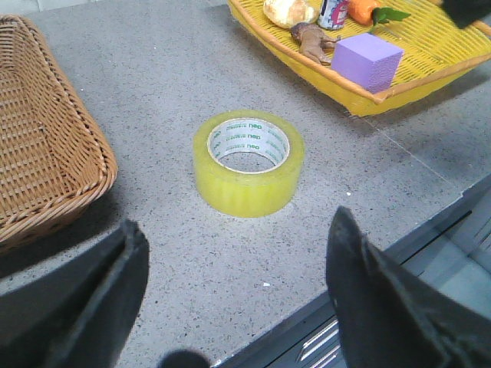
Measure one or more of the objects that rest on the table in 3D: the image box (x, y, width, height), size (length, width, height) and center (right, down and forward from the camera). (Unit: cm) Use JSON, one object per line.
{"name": "yellow tape roll", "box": [193, 110, 112, 107], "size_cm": [10.6, 10.5, 4.7], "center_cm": [0.2, -2.1, 38.5]}

